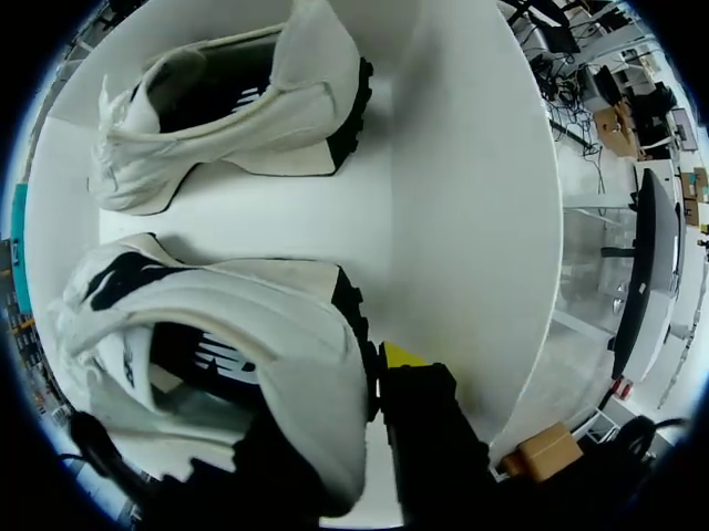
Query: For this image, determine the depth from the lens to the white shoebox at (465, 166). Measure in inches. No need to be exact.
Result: It's roughly 3 inches from the lens.
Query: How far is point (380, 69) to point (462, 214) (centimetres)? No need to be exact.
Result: About 15 centimetres, straight-line.
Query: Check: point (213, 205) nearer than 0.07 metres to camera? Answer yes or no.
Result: no
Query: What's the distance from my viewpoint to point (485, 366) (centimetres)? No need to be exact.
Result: It's about 7 centimetres away.
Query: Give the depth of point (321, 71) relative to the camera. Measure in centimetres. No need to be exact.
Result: 7 centimetres, roughly.
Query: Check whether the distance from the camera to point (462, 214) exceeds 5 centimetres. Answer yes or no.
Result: yes
